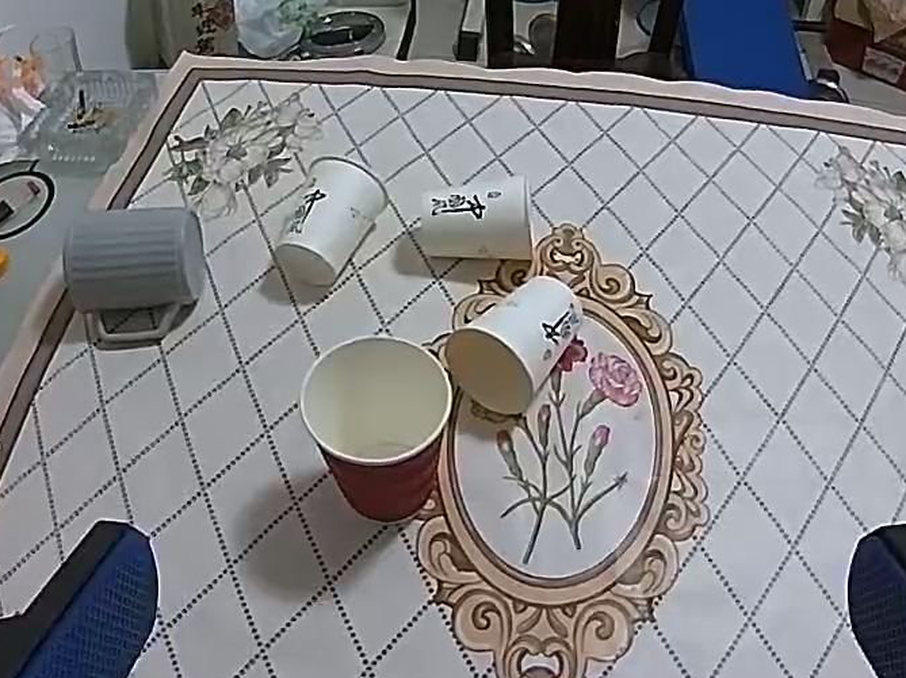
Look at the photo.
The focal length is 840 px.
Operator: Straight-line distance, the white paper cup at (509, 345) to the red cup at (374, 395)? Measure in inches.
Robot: Approximately 4.3 in.
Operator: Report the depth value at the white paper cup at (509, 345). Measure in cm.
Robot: 55.8 cm, roughly.
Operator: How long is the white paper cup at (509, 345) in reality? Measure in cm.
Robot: It measures roughly 10.6 cm.
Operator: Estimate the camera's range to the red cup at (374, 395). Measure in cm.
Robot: Looks like 49.1 cm.
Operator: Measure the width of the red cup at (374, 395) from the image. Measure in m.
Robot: 0.084 m wide.
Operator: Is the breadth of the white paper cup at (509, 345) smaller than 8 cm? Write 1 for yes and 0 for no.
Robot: 1
